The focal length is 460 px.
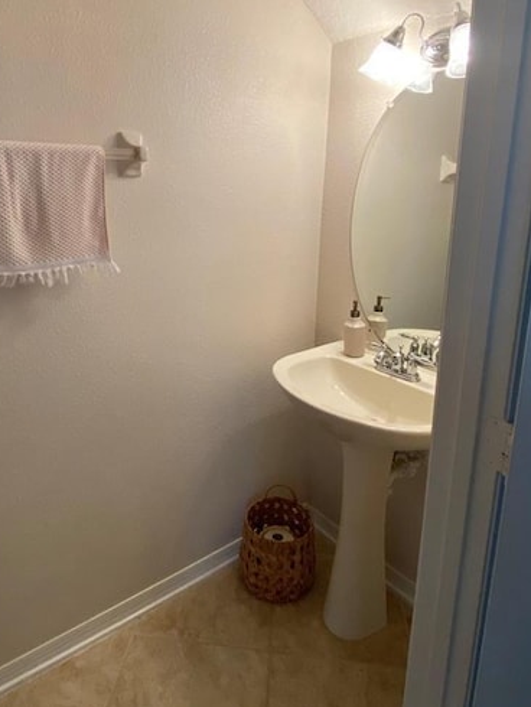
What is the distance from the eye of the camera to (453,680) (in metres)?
1.00

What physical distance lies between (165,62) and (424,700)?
160 centimetres

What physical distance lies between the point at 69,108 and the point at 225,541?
161 cm

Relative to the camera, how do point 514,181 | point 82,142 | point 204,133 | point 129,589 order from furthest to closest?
point 129,589 → point 204,133 → point 82,142 → point 514,181

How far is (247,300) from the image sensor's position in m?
1.64

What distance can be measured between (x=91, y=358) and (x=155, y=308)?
24 cm

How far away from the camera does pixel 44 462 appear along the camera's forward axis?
133 centimetres

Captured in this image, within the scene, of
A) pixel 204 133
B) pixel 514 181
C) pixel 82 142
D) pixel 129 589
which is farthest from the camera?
pixel 129 589

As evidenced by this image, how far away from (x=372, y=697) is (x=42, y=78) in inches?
75.8

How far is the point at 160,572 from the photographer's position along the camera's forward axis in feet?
5.73

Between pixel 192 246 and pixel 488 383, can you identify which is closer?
pixel 488 383

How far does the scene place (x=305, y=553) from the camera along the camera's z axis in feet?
5.82

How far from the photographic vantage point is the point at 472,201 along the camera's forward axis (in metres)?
0.74

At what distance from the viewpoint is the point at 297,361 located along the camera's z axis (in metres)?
1.60

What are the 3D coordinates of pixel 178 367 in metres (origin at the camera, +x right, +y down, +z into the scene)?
(-0.30, 0.03, 1.54)

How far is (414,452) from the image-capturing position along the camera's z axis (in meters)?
1.59

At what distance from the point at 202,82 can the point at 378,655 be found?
6.10 feet

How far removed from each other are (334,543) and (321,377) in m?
0.82

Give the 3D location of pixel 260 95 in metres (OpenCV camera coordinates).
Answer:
(-0.02, -0.85, 1.41)

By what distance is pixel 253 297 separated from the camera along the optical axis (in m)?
1.66

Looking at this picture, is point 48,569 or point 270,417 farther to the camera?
point 270,417

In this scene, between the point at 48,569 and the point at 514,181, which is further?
the point at 48,569

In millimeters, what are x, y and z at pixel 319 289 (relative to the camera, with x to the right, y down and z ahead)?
(207, -277, 1854)
